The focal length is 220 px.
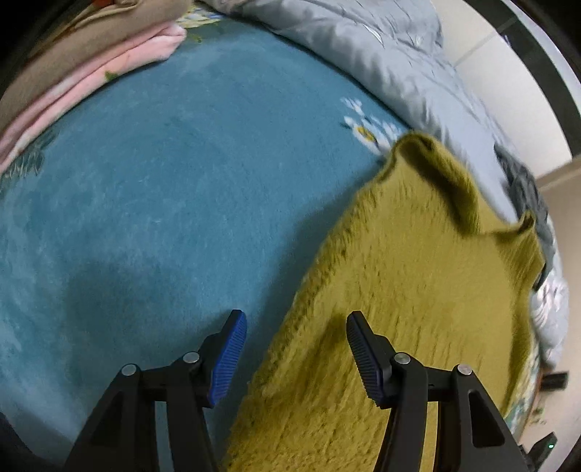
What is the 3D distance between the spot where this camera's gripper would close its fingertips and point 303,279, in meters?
0.020

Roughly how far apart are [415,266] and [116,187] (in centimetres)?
23.4

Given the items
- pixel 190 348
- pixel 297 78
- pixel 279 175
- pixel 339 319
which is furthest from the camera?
pixel 297 78

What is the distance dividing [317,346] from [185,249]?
0.308 ft

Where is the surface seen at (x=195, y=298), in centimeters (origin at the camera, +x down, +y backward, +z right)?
(2.5, -11.3, -5.4)

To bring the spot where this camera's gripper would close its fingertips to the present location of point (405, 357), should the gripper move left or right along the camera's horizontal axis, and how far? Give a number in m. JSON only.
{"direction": "right", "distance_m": 0.043}

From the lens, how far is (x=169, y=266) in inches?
4.40

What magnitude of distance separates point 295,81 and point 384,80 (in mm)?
130

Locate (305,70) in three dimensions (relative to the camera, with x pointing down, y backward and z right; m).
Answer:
(-0.228, -0.209, 0.015)

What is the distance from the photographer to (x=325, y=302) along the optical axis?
123mm

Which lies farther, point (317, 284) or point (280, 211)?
point (280, 211)

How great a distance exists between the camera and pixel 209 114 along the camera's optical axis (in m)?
0.146

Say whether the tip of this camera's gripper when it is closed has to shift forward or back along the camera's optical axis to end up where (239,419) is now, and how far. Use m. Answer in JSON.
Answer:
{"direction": "back", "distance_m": 0.036}

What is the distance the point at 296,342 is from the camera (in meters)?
0.111

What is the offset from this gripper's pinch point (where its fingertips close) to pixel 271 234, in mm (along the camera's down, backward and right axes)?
(-46, -8, -14)

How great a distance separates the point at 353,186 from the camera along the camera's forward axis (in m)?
0.174

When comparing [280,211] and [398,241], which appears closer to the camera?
[280,211]

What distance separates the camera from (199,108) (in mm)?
144

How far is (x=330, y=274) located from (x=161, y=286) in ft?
0.314

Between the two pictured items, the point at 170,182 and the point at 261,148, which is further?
the point at 261,148

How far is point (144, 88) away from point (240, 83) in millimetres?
98

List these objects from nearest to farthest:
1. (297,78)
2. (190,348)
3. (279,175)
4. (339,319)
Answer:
(190,348) → (339,319) → (279,175) → (297,78)

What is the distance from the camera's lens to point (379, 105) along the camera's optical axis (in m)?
0.237

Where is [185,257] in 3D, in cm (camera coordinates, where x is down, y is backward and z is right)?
(0.2, -11.6, -6.2)

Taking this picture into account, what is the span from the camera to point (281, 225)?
14.2 cm

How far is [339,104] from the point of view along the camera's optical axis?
20.5 cm

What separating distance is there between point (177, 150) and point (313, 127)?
119 mm
